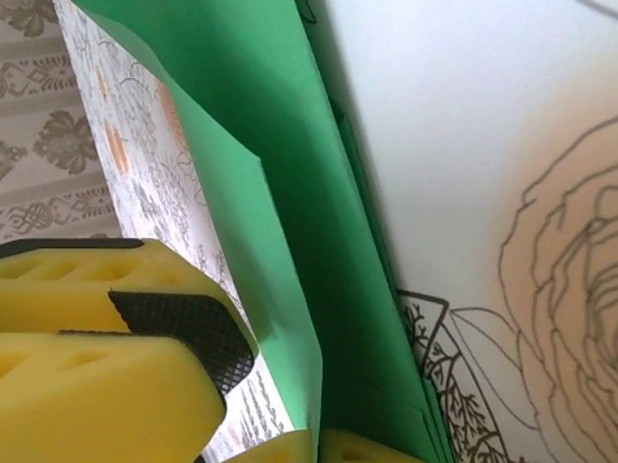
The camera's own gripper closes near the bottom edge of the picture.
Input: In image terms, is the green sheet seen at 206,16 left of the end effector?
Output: yep
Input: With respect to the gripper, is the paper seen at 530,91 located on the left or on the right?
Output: right
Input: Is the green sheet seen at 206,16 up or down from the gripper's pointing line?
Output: up
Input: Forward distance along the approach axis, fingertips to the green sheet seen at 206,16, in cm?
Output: about 3.0 cm
